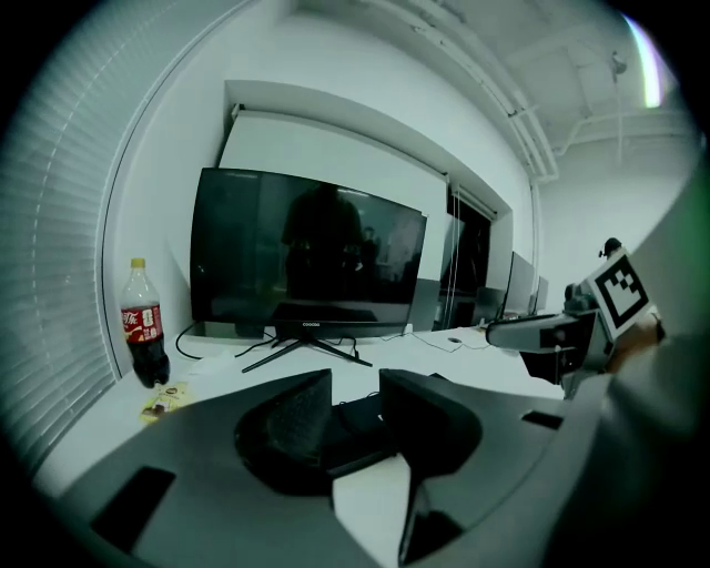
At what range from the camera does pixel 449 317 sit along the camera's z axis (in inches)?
46.55

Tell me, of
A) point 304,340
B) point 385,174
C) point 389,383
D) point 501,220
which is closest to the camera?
point 389,383

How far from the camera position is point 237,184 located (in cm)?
30.3

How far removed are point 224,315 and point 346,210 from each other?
15.74 inches

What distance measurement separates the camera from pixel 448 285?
1155mm

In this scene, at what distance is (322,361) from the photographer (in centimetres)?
44.1

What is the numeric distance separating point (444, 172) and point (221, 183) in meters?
1.26

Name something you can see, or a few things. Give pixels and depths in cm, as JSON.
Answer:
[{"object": "keyboard", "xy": [358, 419], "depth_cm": 22.9}]

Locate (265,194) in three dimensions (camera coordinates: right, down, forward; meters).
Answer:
(-0.201, -0.204, 0.329)

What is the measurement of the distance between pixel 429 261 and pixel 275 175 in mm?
917

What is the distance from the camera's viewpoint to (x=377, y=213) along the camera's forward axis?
423 mm

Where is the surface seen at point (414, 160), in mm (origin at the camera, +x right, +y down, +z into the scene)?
(369, -766, 865)

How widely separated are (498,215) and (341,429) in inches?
79.57

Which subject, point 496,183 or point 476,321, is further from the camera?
point 496,183

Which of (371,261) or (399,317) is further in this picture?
(399,317)

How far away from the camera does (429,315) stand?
2.374 ft

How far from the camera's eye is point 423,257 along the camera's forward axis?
950 mm

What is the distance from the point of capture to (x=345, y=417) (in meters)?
0.23
